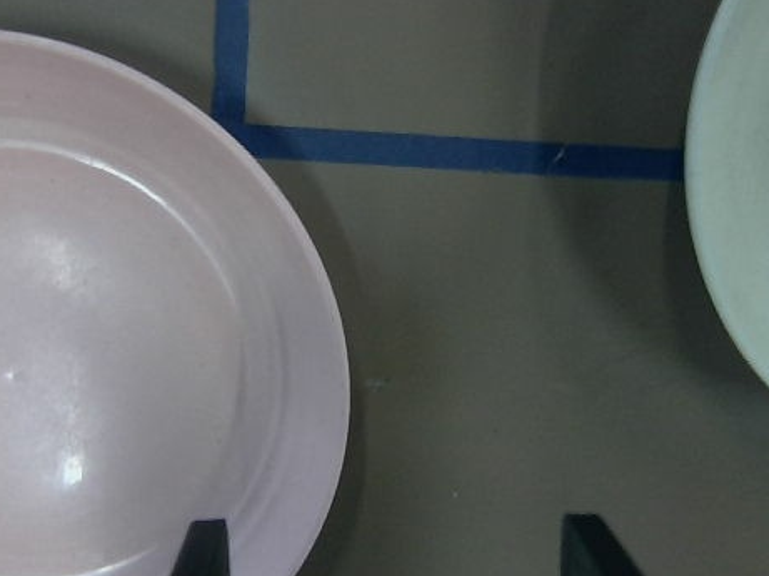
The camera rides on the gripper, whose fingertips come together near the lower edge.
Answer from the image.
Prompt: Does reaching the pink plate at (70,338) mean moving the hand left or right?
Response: Left.

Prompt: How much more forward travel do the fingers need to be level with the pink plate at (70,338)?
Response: About 0.080 m.

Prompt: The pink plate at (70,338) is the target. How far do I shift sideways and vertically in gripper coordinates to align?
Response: 0.093 m left; 0.029 m up.

